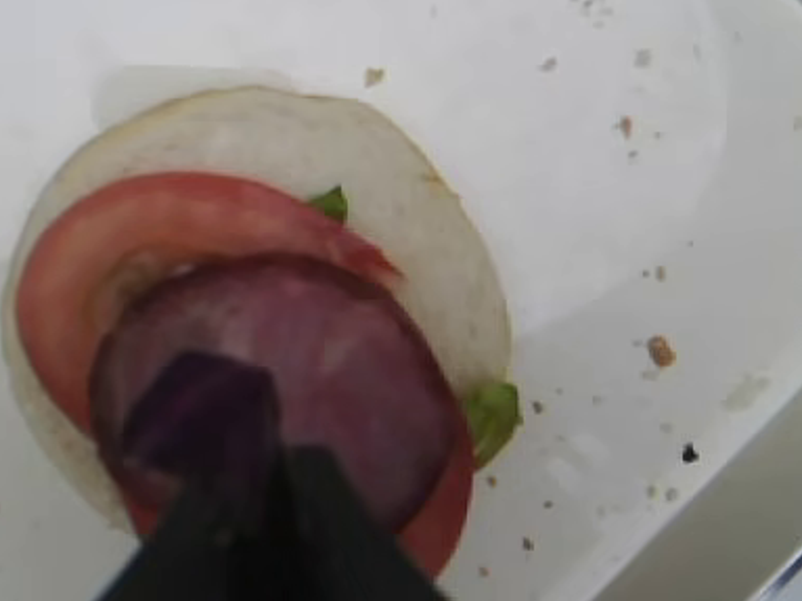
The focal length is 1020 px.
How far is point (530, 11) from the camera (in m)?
0.199
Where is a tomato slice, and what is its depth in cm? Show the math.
Pixel: (153, 227)
Edges: (24, 346), (306, 204)
Size in the image = sqrt((306 - 24)^2 + (346 - 204)^2) = 316 px
Real size: about 5.6 cm
Distance from the camera = focal length * real size / size in the image = 1020 * 5.6 / 316 = 18.1 cm
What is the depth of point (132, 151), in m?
0.185
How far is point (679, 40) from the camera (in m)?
0.202
